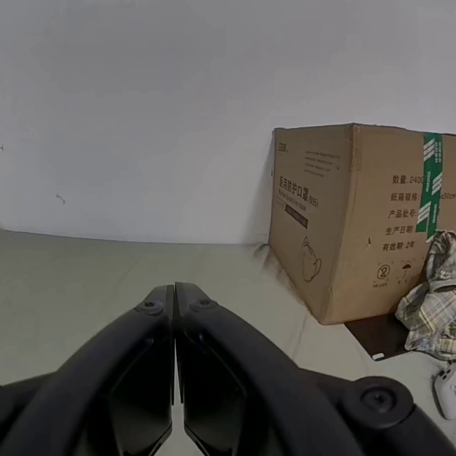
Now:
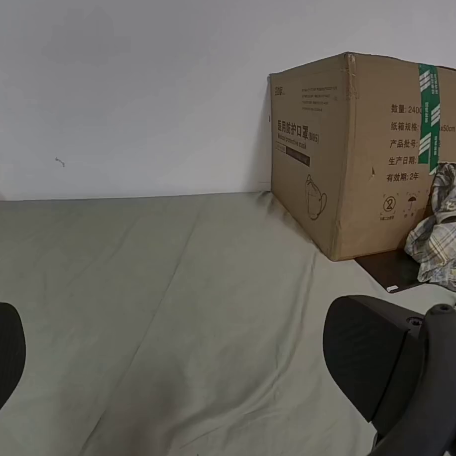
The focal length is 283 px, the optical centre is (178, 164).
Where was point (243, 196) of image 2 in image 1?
[240, 248]
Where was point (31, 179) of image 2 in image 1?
[31, 212]
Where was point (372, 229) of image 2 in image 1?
[364, 296]
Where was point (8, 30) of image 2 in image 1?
[20, 60]
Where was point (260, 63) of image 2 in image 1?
[266, 117]
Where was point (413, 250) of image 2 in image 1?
[404, 316]
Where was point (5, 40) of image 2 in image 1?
[17, 70]
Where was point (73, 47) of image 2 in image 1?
[83, 86]
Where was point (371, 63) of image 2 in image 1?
[376, 135]
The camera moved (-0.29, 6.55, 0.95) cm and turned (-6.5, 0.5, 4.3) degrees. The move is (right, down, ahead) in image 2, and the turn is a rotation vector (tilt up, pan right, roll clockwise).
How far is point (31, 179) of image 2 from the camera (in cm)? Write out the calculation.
Same point in image 1: (31, 212)
Lens distortion: too large to triangulate
Depth ≈ 120.7 cm
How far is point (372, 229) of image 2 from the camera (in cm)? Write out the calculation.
Same point in image 1: (364, 296)
Lens distortion: too large to triangulate
Depth ≈ 58.9 cm
